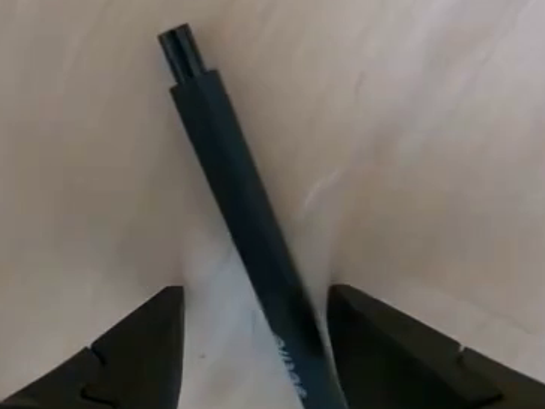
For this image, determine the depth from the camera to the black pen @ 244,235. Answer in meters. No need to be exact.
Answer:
Approx. 0.10 m.
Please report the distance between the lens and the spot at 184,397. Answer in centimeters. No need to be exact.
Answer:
Approx. 12 cm.
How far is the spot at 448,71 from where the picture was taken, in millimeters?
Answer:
Approx. 98 mm.
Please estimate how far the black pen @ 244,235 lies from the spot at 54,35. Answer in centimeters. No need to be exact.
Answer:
Approx. 5 cm.
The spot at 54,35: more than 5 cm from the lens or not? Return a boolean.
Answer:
True
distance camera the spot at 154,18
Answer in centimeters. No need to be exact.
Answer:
Approx. 9 cm.
